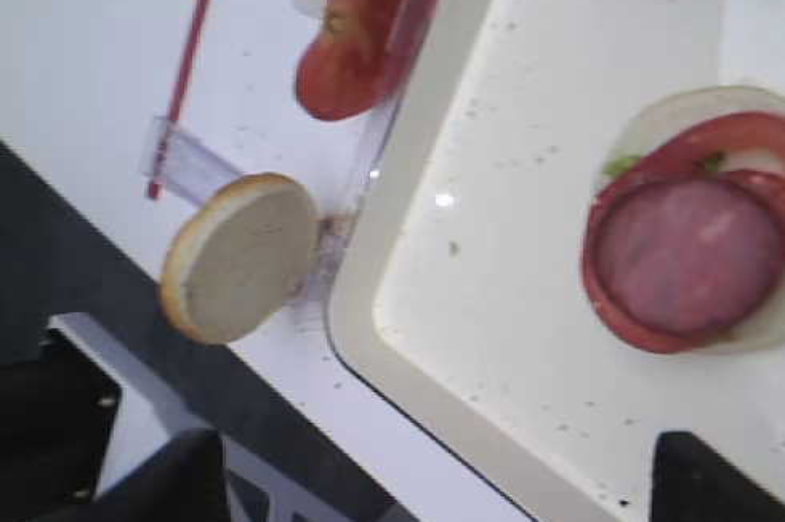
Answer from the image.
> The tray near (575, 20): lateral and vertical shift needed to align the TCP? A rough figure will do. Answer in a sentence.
Move 6 centimetres right and 5 centimetres up.
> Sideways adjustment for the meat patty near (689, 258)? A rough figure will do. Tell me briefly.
8 centimetres right, roughly.
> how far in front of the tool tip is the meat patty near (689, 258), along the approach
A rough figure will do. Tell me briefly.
Around 14 centimetres to go.
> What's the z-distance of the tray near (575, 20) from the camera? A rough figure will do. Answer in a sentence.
I'd estimate 31 centimetres.
